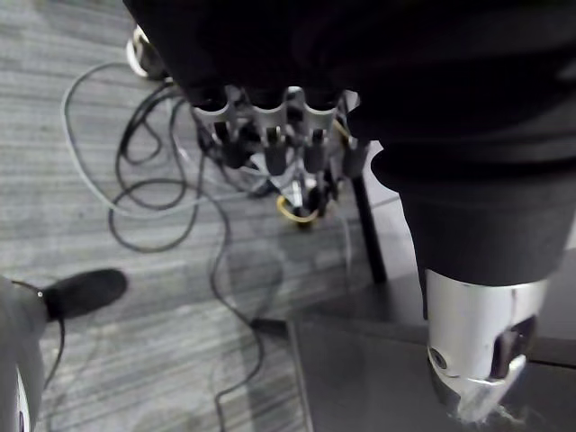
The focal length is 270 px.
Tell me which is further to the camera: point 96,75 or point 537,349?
point 96,75

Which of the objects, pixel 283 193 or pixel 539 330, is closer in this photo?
pixel 539 330

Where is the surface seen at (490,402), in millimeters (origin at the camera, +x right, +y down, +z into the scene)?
(66, 60, 90)

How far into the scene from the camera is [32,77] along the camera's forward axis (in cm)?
52.8

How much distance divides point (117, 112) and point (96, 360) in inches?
19.95

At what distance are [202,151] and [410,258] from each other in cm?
63.5

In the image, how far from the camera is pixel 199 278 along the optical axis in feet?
2.00

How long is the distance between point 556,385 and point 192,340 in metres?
0.58

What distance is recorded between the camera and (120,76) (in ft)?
2.01

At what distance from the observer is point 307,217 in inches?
30.14

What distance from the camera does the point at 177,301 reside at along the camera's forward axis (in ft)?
1.89

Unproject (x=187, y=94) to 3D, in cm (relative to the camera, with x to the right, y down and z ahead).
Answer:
(-3.8, -4.6, 9.5)

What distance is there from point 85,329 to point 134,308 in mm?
81

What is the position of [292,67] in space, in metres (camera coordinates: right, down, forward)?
(-0.001, -0.036, 0.061)

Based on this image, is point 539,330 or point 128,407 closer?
point 539,330

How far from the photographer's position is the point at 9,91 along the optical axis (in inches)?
19.92

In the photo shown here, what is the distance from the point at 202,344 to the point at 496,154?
0.65 metres

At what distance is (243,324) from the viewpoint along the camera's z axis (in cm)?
64.0

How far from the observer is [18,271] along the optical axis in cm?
46.2

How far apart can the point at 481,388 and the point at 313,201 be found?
707 mm

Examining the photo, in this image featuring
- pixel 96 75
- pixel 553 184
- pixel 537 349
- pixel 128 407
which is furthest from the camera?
pixel 96 75

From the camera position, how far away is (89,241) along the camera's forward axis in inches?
20.58

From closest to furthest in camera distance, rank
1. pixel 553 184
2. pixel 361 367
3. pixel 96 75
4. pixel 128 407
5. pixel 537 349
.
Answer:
pixel 553 184, pixel 537 349, pixel 361 367, pixel 128 407, pixel 96 75
